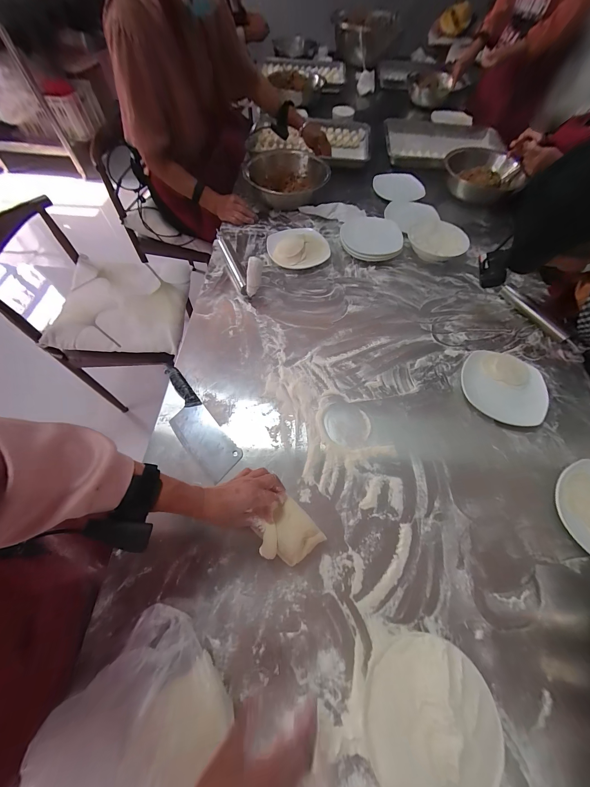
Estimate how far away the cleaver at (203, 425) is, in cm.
58.0
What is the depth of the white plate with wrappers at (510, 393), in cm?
63.9
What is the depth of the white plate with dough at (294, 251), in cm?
83.8
